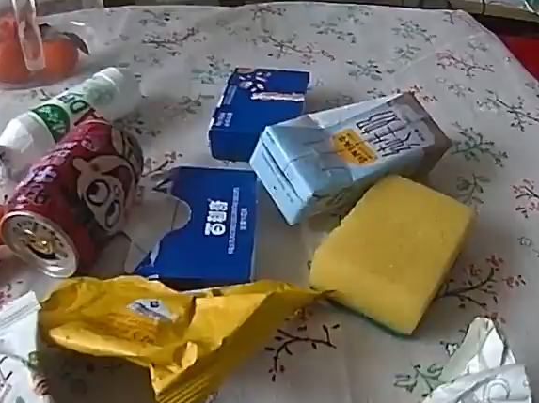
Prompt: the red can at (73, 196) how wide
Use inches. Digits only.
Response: 2.3

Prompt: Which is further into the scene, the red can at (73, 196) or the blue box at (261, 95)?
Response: blue box

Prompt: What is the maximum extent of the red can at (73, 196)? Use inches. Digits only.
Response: 3.6

